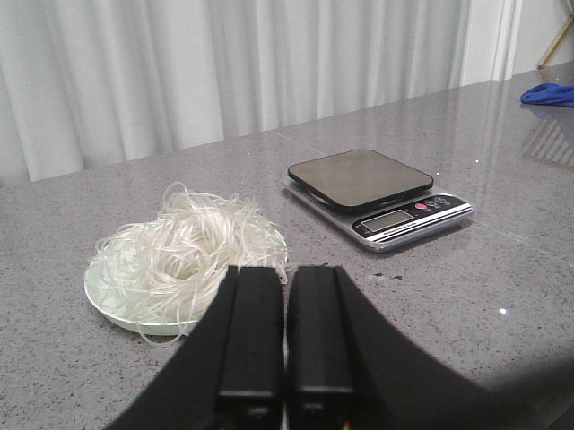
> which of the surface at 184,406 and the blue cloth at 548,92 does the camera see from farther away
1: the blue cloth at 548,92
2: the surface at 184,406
1
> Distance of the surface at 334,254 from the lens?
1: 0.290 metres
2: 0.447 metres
2
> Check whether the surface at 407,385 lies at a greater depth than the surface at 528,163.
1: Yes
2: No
2
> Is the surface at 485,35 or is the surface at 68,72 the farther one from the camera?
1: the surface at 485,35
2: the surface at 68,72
1
